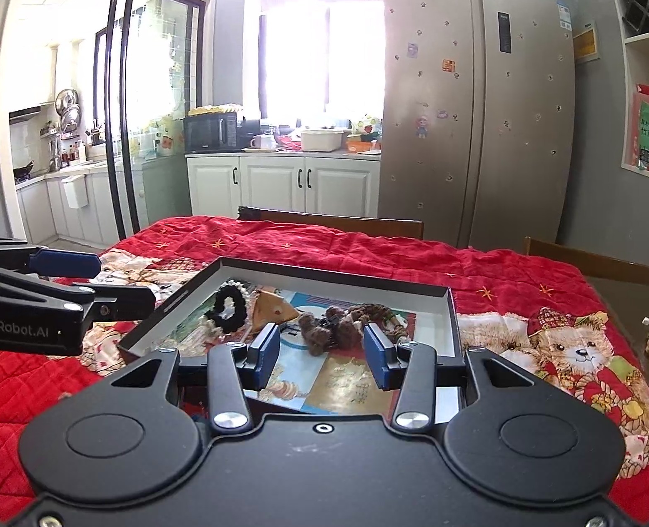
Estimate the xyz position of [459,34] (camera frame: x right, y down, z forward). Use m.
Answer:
(0.569, -0.956, 0.944)

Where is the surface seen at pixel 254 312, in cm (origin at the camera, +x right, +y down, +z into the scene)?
(-7.8, 5.5, 33.9)

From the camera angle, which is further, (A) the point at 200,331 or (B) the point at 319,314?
(B) the point at 319,314

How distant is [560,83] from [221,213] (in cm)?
215.4

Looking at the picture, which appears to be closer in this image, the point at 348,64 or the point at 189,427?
the point at 189,427

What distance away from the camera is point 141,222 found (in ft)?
6.23

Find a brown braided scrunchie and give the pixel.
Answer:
[375, 315]

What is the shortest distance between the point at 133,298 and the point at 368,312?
24.7 cm

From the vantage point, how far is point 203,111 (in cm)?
179.5

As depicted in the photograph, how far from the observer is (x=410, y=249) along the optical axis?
0.54 meters

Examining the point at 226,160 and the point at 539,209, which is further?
the point at 226,160

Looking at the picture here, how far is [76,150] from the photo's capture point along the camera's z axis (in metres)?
2.58

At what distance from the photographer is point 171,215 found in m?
2.12

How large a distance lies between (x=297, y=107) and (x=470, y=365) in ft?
7.61

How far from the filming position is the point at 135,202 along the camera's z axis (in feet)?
5.47

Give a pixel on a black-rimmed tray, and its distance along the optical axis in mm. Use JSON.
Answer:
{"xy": [325, 277], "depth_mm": 399}

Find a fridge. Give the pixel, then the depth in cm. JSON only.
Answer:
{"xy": [475, 118], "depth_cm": 109.1}

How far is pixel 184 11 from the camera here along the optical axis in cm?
159.9

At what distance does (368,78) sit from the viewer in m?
1.82

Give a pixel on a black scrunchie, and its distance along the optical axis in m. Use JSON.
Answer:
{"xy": [227, 307], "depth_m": 0.356}

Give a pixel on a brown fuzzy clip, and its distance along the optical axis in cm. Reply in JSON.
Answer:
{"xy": [325, 328], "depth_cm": 30.7}

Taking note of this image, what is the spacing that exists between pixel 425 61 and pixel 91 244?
309.1 cm
